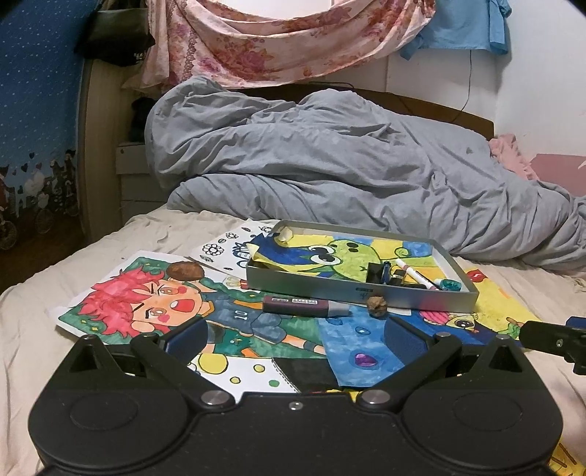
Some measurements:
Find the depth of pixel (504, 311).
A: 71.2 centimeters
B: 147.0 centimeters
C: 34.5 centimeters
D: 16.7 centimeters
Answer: C
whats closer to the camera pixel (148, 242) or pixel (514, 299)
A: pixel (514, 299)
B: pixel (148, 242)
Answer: A
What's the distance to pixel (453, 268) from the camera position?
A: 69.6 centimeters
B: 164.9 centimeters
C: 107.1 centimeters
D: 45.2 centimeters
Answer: D
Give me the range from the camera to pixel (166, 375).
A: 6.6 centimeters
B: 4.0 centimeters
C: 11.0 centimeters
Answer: A
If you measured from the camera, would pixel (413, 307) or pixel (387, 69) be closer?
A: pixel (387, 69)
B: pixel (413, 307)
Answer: B
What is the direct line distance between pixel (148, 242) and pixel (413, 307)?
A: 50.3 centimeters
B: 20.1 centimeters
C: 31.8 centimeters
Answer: A
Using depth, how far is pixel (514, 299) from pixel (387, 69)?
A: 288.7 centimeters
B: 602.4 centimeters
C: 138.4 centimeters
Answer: C
